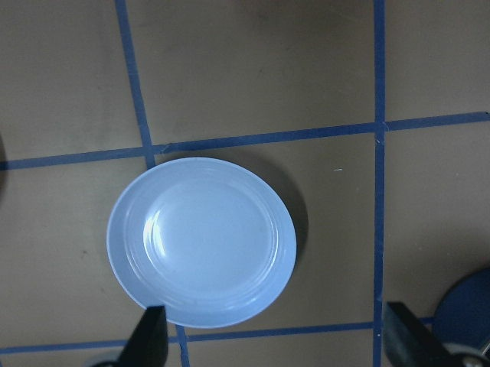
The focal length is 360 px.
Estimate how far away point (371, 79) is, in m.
0.347
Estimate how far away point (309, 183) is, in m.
0.378
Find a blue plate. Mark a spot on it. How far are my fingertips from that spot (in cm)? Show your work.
Where the fingertips would meet: at (272, 311), depth ≈ 16.0 cm
Blue plate: at (201, 240), depth ≈ 39.6 cm
Forward = object depth - fingertip depth = 39.6 - 16.0 = 23.6 cm
Right of the fingertips ≈ -6.2 cm
Down from the fingertips ≈ 0.6 cm
Distance = √(forward² + right² + down²) = √(23.6² + (-6.2)² + 0.6²) = 24.4 cm
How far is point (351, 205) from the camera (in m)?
0.384
